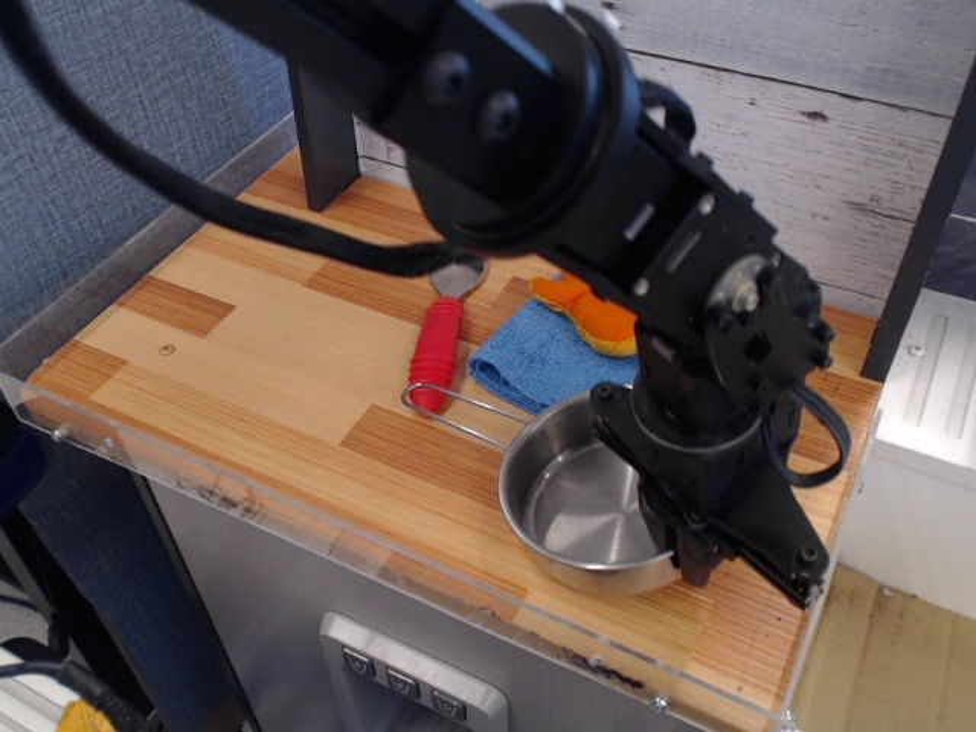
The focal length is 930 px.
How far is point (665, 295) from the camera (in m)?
0.207
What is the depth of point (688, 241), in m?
0.199
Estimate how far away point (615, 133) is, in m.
0.159
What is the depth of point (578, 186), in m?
0.160
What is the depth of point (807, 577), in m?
0.289
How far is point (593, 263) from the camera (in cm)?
19.7
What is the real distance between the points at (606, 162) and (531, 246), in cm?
2.1
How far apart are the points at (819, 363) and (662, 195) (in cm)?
9.6
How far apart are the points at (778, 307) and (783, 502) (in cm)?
9.9
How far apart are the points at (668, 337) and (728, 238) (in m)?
0.051
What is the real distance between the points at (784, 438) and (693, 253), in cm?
13.2
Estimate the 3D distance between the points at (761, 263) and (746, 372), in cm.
3.3
